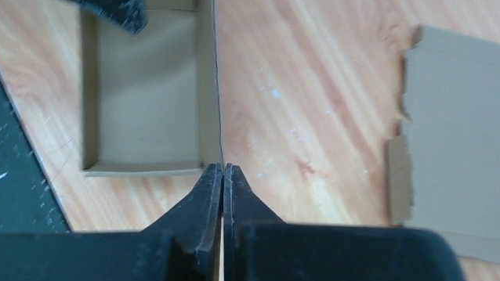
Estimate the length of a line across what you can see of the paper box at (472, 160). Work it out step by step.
Real size ≈ 23.0 cm
Opposite edges: (472, 37), (472, 257)
Size in the image = 257 − 37 = 220 px
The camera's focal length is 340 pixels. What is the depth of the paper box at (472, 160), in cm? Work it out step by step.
Distance = focal length × real size ÷ size in the image = 340 × 23.0 ÷ 220 = 35.5 cm
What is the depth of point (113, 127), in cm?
26.9
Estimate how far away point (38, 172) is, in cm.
27.1
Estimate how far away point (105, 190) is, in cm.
27.9
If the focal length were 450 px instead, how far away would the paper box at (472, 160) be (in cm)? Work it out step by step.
Distance = focal length × real size ÷ size in the image = 450 × 23.0 ÷ 220 = 47.0 cm
